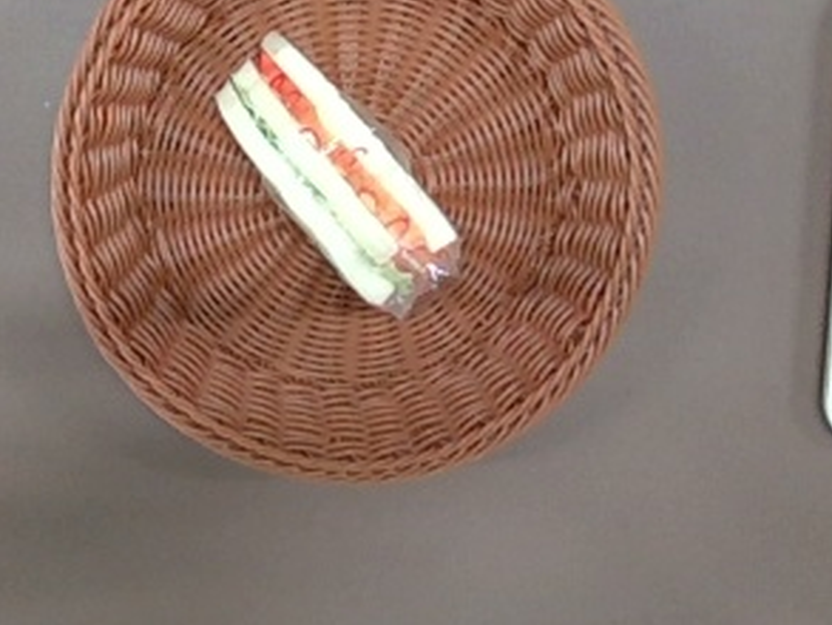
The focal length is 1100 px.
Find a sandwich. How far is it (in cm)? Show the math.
Pixel: (339, 174)
Edges: (290, 211), (381, 138)
Size in pixels = sqrt((381 - 290)^2 + (211 - 138)^2) = 117 px
Real size ≈ 5.1 cm
Depth = focal length * real size / size in pixels = 1100 * 5.1 / 117 = 47.9 cm
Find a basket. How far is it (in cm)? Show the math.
Pixel: (168, 308)
Edges: (52, 177), (660, 177)
Size in pixels = 660 - 52 = 608 px
Real size ≈ 29.0 cm
Depth = focal length * real size / size in pixels = 1100 * 29.0 / 608 = 52.5 cm
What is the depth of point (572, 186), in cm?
56.7
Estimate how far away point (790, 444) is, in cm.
63.2
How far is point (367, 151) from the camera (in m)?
0.485
